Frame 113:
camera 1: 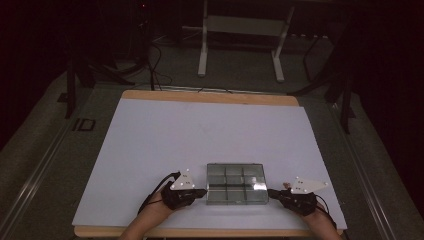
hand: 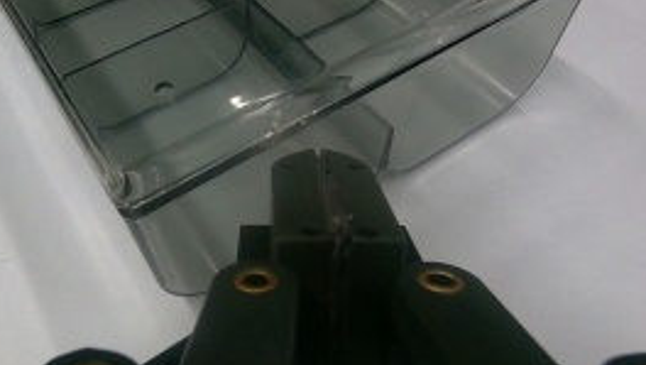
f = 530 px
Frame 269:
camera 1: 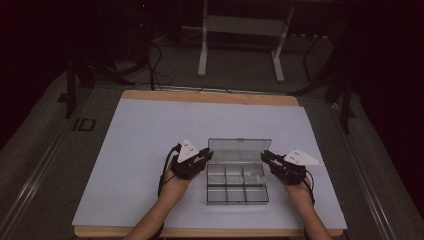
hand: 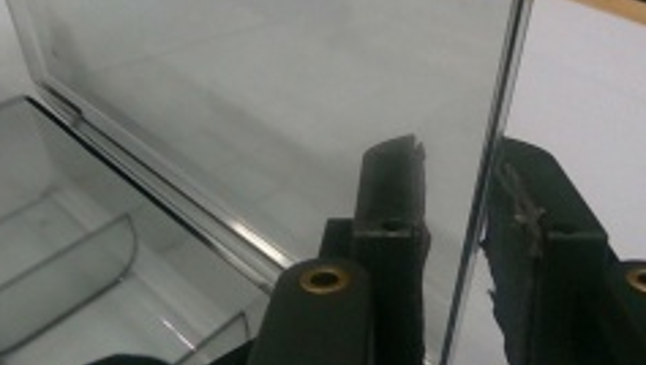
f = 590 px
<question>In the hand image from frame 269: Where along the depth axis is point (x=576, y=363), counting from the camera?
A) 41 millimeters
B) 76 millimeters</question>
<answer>B) 76 millimeters</answer>
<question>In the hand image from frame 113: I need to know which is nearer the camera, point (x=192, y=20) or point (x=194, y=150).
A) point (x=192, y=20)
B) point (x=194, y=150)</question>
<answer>B) point (x=194, y=150)</answer>
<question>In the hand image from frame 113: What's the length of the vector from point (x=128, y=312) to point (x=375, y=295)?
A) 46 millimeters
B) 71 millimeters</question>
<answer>B) 71 millimeters</answer>
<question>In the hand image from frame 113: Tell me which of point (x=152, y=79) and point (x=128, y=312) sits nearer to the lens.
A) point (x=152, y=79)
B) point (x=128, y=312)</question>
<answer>B) point (x=128, y=312)</answer>
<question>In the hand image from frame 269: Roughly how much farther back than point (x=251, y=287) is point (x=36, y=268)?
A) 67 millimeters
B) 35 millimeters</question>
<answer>B) 35 millimeters</answer>
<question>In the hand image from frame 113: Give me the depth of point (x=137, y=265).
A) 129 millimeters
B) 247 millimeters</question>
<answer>A) 129 millimeters</answer>
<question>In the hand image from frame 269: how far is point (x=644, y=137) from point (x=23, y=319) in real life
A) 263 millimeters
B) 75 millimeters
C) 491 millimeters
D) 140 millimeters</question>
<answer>A) 263 millimeters</answer>
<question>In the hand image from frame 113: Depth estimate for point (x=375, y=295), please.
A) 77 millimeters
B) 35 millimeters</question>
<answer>A) 77 millimeters</answer>
